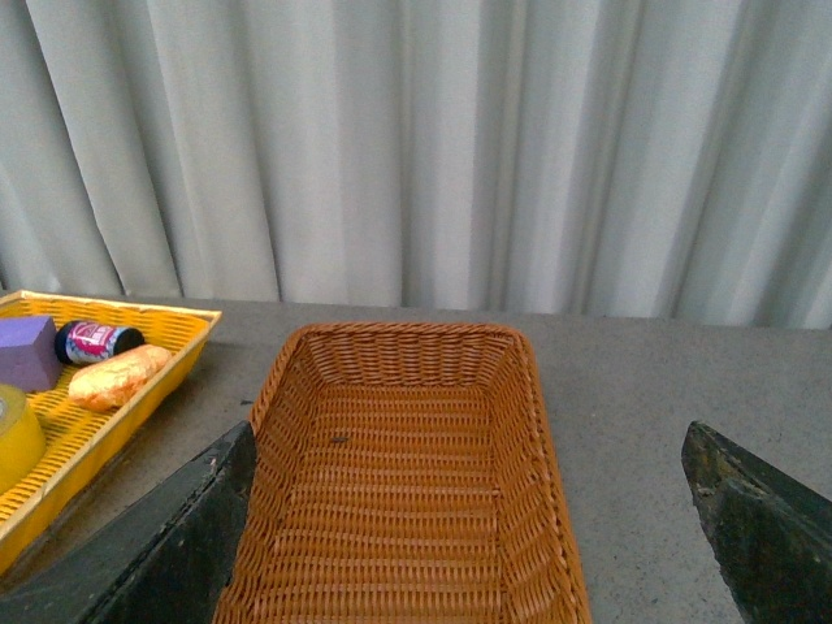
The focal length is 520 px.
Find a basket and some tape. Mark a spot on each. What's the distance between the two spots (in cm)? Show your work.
Basket: pixel (408, 503), depth ≈ 40.8 cm
Tape: pixel (21, 434), depth ≈ 44.2 cm
Offset across the image ≈ 33.7 cm
Depth offset = 44.2 - 40.8 = 3.4 cm
Straight-line distance = √(offset across the image² + depth offset²) = √(33.7² + 3.4²) = 33.9 cm
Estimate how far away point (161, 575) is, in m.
0.071
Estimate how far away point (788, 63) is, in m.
0.545
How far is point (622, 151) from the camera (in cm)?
63.3
